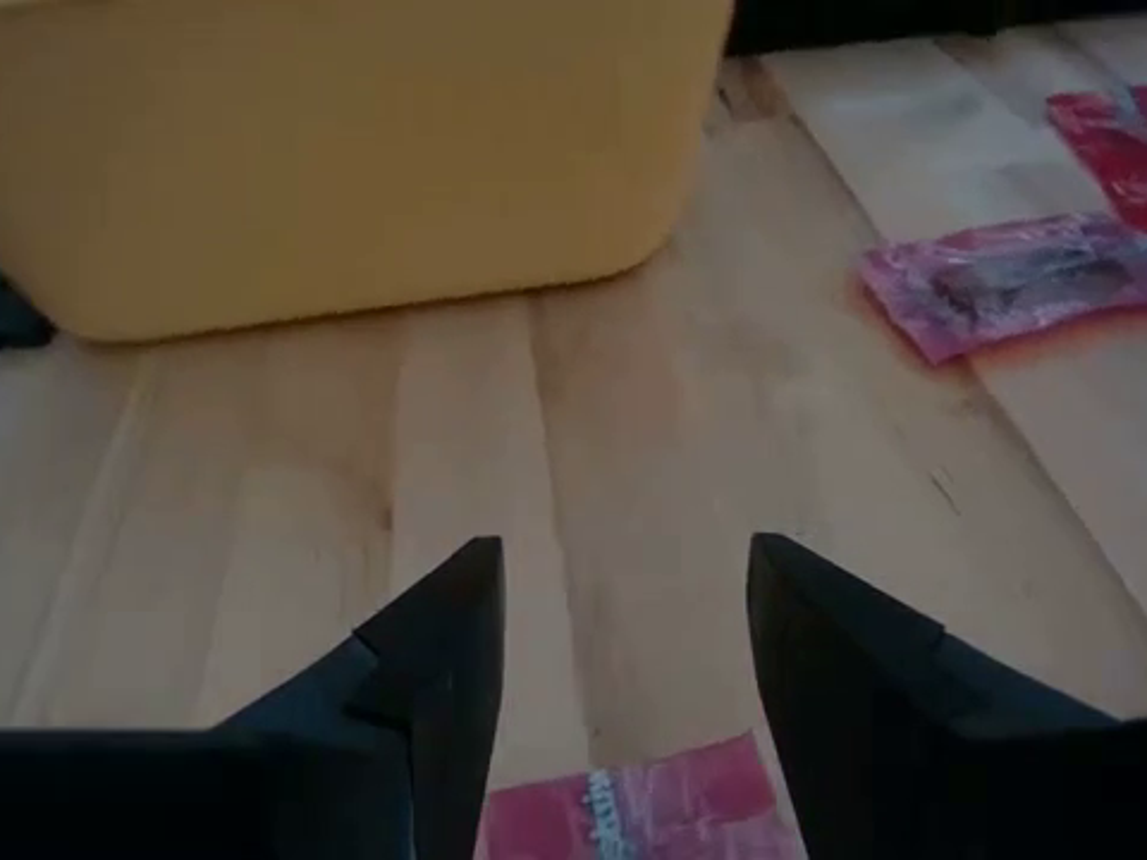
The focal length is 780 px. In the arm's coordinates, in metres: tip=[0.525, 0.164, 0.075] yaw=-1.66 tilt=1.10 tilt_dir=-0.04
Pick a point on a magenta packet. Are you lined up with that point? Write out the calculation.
Magenta packet: pixel (646, 801)
Spot straight below the gripper: (617, 768)
Error right in the picture ≈ 0.006 m
Error up in the picture ≈ -0.008 m
Picture right, in the arm's axes = (cos(yaw), sin(yaw)) = (cos(-1.66), sin(-1.66)) = (-0.089, -0.996)
Picture up, in the arm's axes = (-sin(yaw), cos(yaw)) = (0.996, -0.089)
Move = error right × picture right + error up × picture up = 0.006 × (-0.089, -0.996) + (-0.008) × (0.996, -0.089) = (-0.009, -0.005) m
Target = tip + move = (0.525, 0.164) + (-0.009, -0.005) = (0.516, 0.159) m
Distance to move = √((-0.009)² + (-0.005)²) = 0.010 m
Lined up (within 0.02 m)? 0.010 < 0.02, so yes
